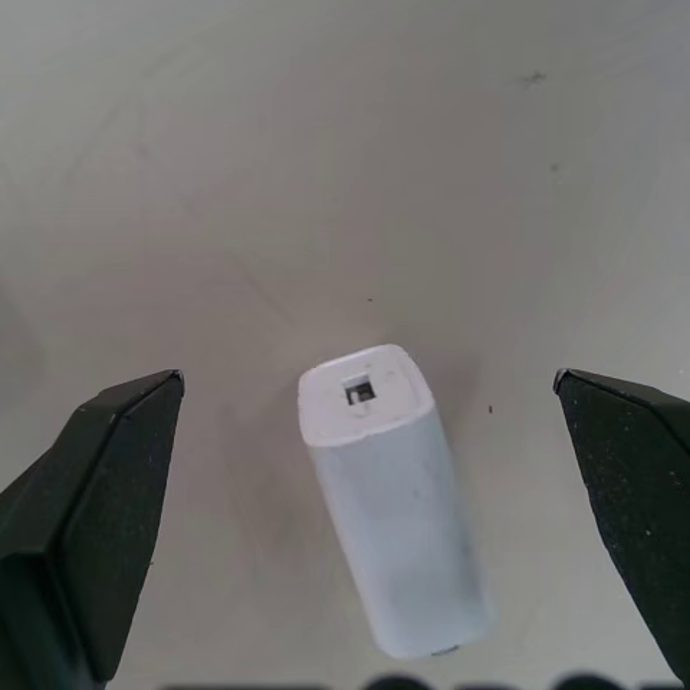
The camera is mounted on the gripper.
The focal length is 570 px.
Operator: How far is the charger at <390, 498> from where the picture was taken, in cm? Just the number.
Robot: 9.6
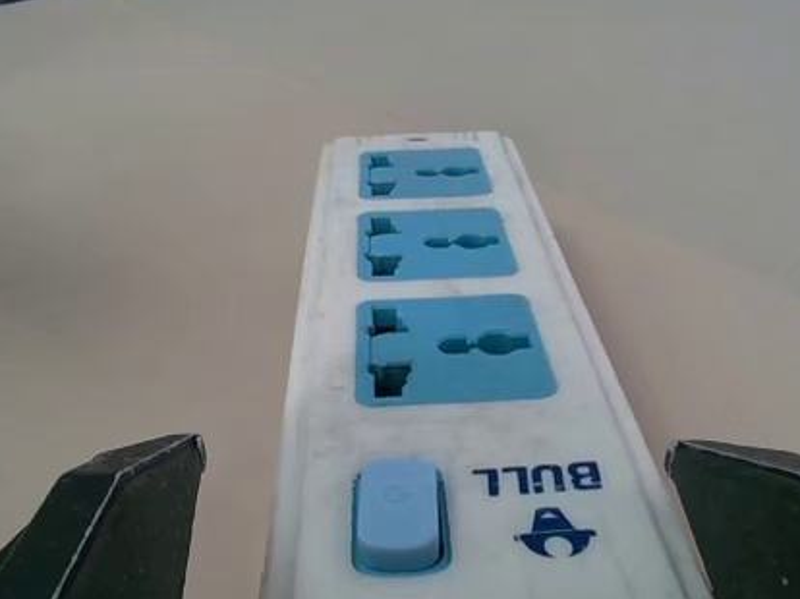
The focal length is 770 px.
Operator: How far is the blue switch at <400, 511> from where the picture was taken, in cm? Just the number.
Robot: 10.1
